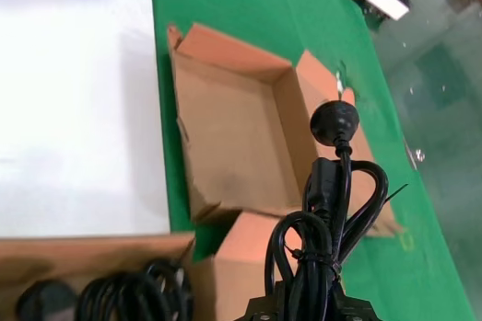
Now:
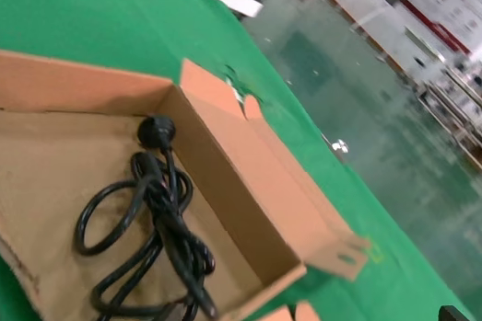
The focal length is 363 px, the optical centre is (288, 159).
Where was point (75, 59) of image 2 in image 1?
[235, 35]
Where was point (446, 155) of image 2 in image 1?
out of view
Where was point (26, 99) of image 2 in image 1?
[204, 55]
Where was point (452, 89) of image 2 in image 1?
out of view
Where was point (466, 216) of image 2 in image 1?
out of view
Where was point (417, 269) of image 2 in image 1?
[443, 272]
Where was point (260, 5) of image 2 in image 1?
[407, 11]
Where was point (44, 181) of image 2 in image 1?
[201, 104]
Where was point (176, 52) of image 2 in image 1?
[304, 43]
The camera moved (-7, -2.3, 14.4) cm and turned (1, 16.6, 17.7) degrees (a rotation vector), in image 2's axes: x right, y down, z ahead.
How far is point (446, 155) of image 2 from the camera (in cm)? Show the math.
In image 1: out of view, so can't triangulate
Estimated depth ≈ 534.8 cm
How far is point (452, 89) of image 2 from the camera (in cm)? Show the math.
In image 1: out of view, so can't triangulate
Estimated depth ≈ 598.6 cm
